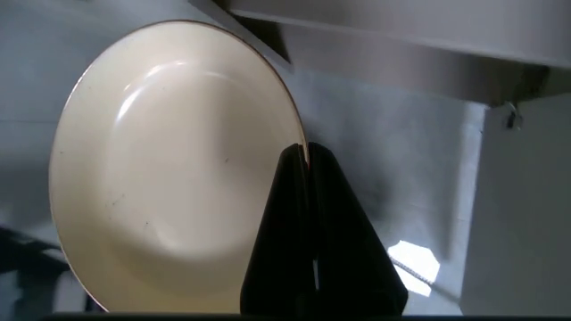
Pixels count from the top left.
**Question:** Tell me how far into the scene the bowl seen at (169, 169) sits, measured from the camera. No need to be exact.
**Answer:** roughly 17 cm

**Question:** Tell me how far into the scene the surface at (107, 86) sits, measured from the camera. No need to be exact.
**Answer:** roughly 16 cm

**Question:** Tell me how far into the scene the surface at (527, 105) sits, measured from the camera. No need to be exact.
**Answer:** roughly 39 cm

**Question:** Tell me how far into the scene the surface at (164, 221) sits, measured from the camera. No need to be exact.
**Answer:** roughly 17 cm

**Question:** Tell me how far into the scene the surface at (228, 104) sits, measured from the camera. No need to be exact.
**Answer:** roughly 16 cm

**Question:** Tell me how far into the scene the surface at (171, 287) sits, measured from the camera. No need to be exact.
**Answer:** roughly 16 cm

